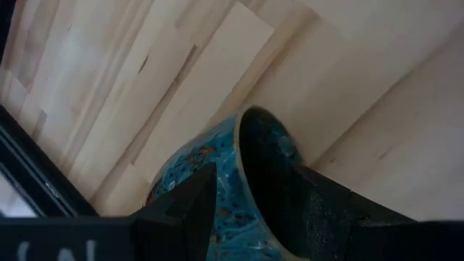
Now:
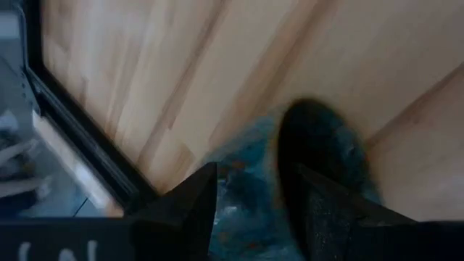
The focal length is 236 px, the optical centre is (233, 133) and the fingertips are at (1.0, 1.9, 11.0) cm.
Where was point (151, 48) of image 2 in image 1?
[124, 84]
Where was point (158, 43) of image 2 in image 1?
[131, 79]
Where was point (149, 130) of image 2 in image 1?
[110, 166]
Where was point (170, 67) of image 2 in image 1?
[139, 107]
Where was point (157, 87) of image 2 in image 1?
[124, 125]
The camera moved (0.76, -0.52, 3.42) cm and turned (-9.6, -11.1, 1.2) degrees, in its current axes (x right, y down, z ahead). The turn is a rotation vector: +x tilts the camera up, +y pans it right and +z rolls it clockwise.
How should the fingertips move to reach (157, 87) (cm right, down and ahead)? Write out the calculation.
In image 1: (124, 125)
Lens distortion: small, but the shift is too small to rely on once the turn is undone
Depth by eye ≈ 24.5 cm
Right of the camera = (x - centre x) × depth / focal length = (157 - 233) × 24.5 / 236 = -7.9 cm
Down from the camera = (y - centre y) × depth / focal length = (87 - 133) × 24.5 / 236 = -4.8 cm
Offset = (right, down, depth) - fingertips = (-7.9, -4.8, 24.5) - (1.0, 1.9, 11.0) = (-8.9, -6.7, 13.5) cm
Between the fingers? no
